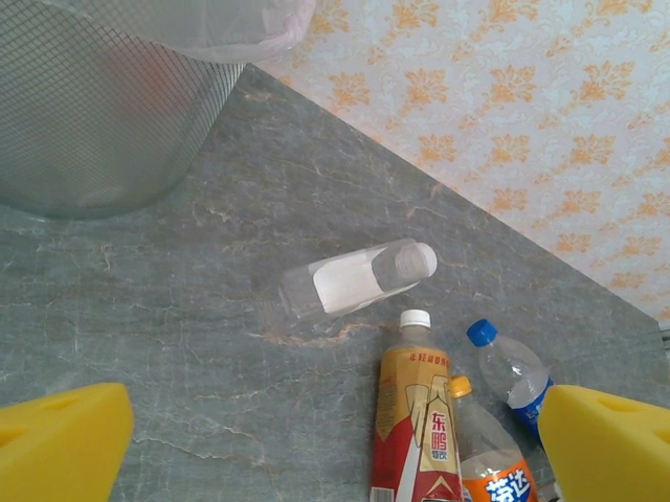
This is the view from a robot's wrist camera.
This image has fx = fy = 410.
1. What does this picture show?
It shows several plastic bottles on a grey marbled surface near a mesh bin, with yellow gripper fingers at the edges.
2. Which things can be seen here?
Bottles, a mesh bin, a plastic liner, patterned wall covering, yellow gripper fingers
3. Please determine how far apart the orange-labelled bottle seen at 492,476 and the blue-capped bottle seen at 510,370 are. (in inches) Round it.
5 inches or so.
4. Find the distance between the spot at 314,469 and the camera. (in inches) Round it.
It's roughly 14 inches from the lens.
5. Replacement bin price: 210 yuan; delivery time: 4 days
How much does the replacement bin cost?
210 yuan
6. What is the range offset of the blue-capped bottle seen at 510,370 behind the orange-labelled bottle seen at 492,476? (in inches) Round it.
By about 4 inches.
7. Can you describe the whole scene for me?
A grey, marble-patterned surface holds a clear container with a white label and a group of bottles with different caps and labels. A mesh bin with a plastic liner stands at the upper left, and a pale wall covering with an orange floral pattern runs along the upper right. Two yellow gripper fingers reach in from the lower corners.
